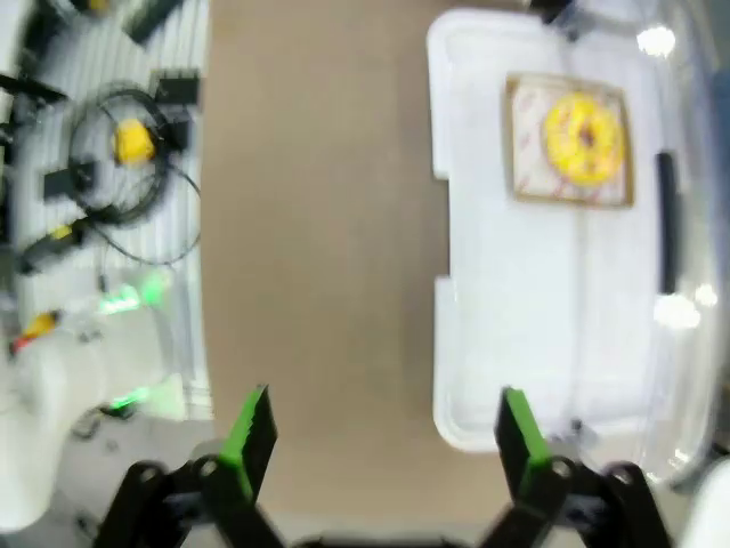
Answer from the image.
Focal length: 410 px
(1) From where this photo was taken, how far away is the yellow donut at pixel column 585, row 137?
Solution: 366 millimeters
(2) Does the spot at column 459, row 255 or the spot at column 86, row 109 sit farther from the camera?
Solution: The spot at column 86, row 109
(3) What depth does the camera see the spot at column 165, row 321 at?
Solution: 603 millimeters
(4) How far is the spot at column 16, row 307 from where the picture was taken?
Solution: 622 millimeters
(5) Tell me if the spot at column 32, row 273 is farther away than the spot at column 350, row 325. (Y/N)
Solution: Y
